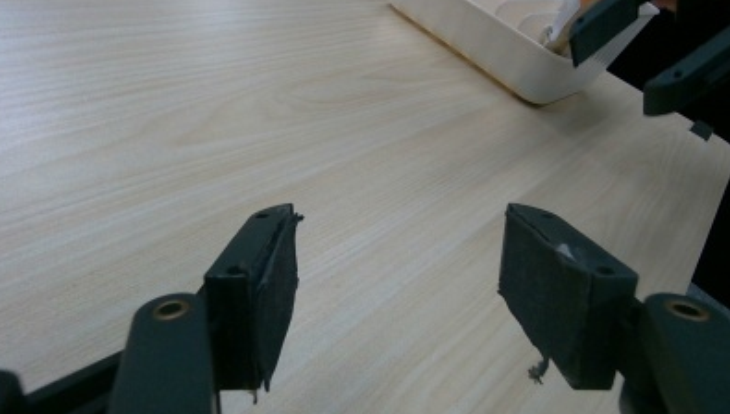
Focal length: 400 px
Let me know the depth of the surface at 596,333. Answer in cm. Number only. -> 6.9
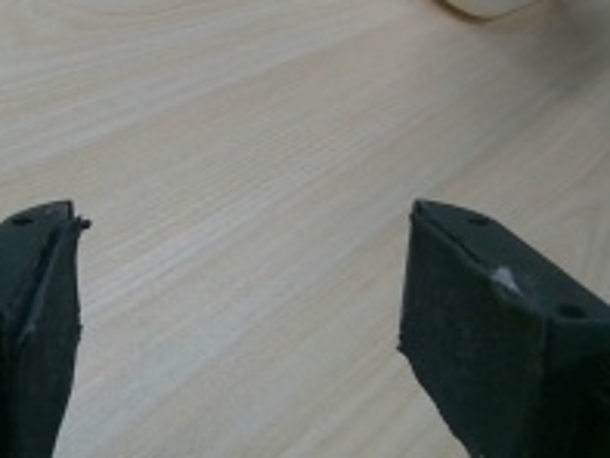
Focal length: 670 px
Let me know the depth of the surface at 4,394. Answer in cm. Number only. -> 6.7
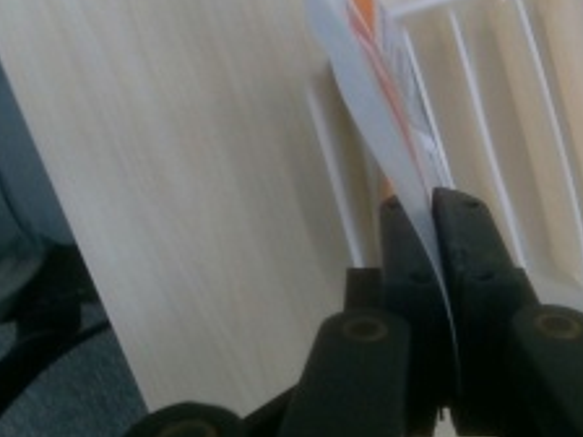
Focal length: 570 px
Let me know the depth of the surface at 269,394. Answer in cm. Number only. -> 30.8
